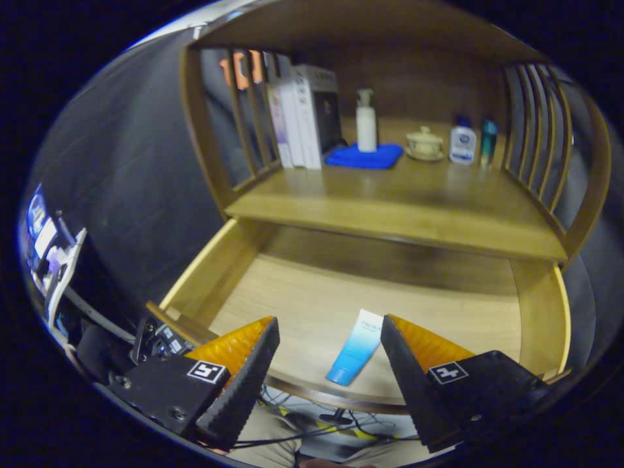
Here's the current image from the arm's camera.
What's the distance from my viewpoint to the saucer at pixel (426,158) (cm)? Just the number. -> 37.7
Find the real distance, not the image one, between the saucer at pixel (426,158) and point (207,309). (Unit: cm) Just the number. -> 53.8
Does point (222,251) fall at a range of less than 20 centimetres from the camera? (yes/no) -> No
